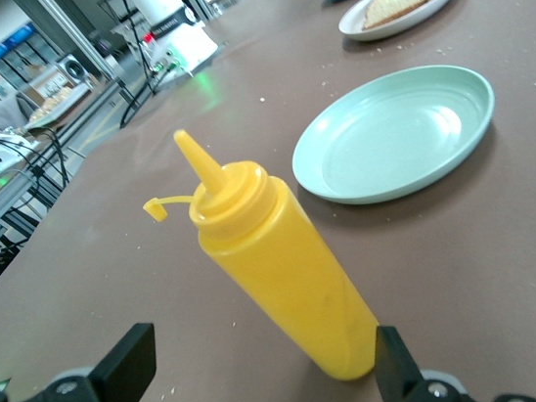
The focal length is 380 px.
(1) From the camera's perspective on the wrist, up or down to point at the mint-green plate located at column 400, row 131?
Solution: Shift up.
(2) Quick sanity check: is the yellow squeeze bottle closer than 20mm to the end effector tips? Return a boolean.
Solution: False
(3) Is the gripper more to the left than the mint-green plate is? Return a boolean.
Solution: True
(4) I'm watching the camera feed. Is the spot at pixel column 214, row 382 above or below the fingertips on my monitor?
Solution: In the camera image, the spot at pixel column 214, row 382 is below the fingertips.
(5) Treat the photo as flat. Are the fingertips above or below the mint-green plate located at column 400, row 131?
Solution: In the photo, the fingertips are below the mint-green plate located at column 400, row 131.
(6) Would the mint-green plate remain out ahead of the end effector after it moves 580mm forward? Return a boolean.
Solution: False
